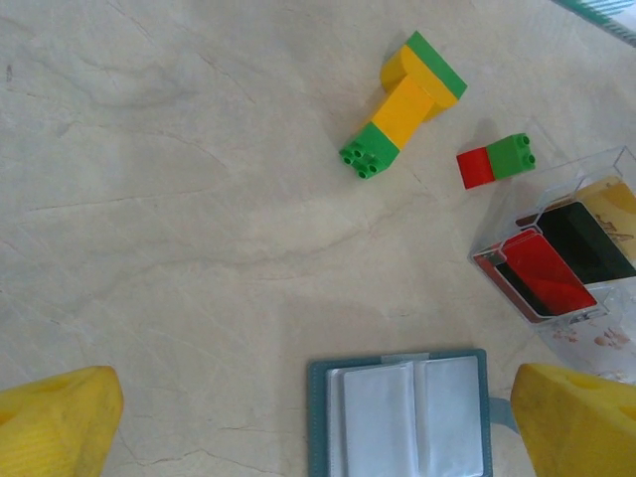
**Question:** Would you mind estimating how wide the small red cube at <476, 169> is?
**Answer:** I'd put it at 2.6 centimetres.

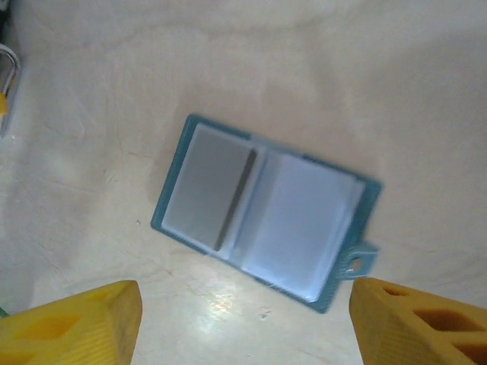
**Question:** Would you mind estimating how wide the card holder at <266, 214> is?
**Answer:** I'd put it at 9.9 centimetres.

